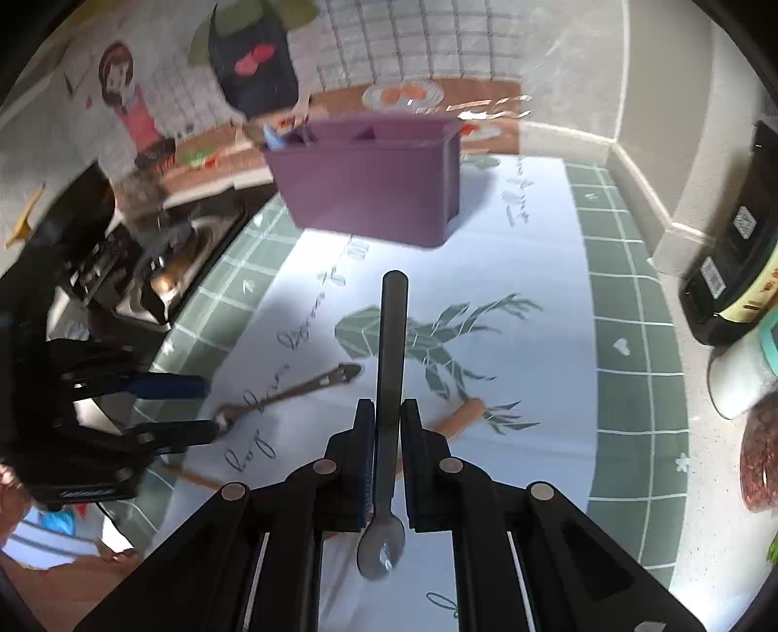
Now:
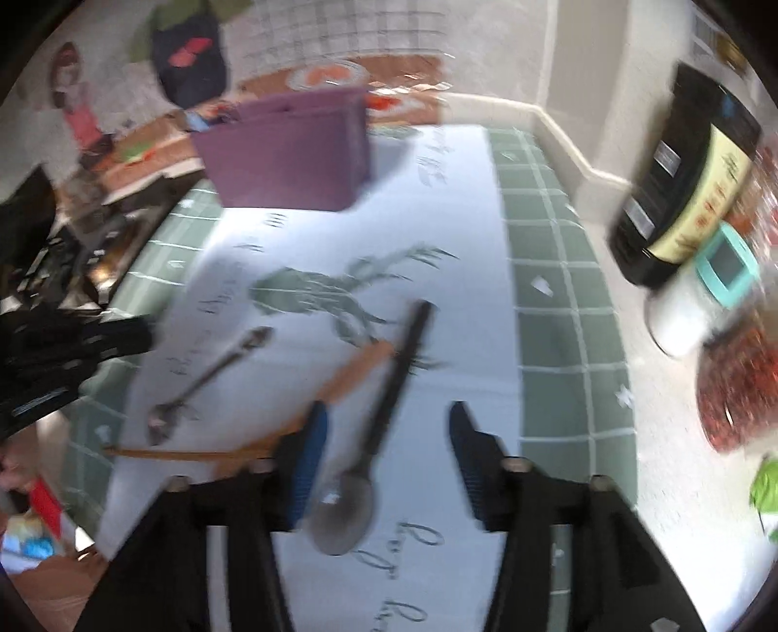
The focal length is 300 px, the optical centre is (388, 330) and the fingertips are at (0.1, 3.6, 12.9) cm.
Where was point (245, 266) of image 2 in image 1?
[326, 299]
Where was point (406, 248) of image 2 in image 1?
[496, 297]
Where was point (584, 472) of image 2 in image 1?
[638, 532]
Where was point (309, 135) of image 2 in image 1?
[399, 167]
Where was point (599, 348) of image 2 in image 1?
[667, 414]
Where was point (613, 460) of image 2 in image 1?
[665, 520]
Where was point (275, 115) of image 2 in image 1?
[363, 143]
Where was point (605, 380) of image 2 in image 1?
[668, 445]
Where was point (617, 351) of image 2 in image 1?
[682, 417]
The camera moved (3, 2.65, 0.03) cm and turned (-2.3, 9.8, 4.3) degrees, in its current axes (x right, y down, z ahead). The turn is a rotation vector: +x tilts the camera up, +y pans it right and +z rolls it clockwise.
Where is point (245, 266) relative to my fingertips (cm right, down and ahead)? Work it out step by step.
Match in image 1: (326, 299)
Lens distortion: too large to triangulate
Estimated depth ≈ 24.4 cm
Right of the camera ≈ -12.9 cm
Down from the camera ≈ -5.8 cm
From the fingertips = (right, down, depth) - fingertips = (-12.9, -5.8, 24.4) - (0.1, 3.6, 12.9) = (-13.0, -9.4, 11.5) cm
Between the fingers? no
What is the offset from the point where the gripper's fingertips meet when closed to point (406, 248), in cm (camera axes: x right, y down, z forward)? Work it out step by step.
Match in image 1: (496, 297)
Lens distortion: too large to triangulate
Estimated depth ≈ 23.9 cm
Right of the camera ≈ 1.5 cm
Down from the camera ≈ -6.7 cm
From the fingertips = (right, down, depth) - fingertips = (1.5, -6.7, 23.9) - (0.1, 3.6, 12.9) = (1.4, -10.3, 11.0) cm
Between the fingers? no
